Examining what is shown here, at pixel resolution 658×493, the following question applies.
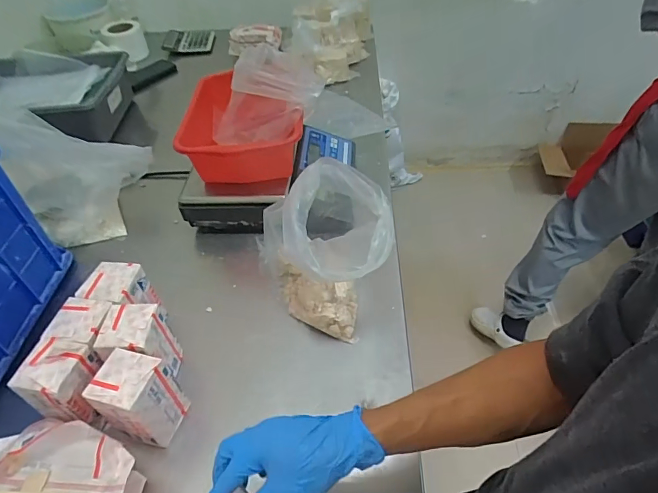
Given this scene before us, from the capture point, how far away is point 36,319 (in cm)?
71.0

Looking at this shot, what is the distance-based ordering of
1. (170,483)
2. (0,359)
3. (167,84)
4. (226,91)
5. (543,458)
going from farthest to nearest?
(167,84), (226,91), (0,359), (170,483), (543,458)

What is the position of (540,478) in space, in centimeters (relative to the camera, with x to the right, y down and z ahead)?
(15.5, 17.1, 31.5)

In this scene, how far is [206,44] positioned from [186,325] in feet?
3.589

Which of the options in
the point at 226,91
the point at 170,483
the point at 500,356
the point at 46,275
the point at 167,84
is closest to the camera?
the point at 500,356

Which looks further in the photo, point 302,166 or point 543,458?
point 302,166

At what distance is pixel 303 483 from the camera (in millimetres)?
361

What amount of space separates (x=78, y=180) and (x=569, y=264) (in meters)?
1.352

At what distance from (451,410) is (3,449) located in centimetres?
50.1

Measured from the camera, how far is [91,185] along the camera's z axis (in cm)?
81.1

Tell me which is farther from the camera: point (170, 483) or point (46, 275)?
point (46, 275)

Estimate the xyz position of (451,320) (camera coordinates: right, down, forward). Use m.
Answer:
(0.641, 0.389, 2.247)

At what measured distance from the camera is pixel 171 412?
552 mm

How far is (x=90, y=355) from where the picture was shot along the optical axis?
1.795 feet

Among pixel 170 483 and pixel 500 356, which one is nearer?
pixel 500 356

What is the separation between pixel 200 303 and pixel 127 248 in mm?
226

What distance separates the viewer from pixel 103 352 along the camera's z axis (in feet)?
1.809

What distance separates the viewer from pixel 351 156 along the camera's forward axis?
38.00 inches

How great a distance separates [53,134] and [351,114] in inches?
25.30

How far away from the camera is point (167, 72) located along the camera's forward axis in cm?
135.9

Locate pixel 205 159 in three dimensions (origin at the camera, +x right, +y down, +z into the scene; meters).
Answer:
(-0.209, -0.148, 0.726)

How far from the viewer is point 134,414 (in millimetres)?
487

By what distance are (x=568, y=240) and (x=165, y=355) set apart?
1219 mm
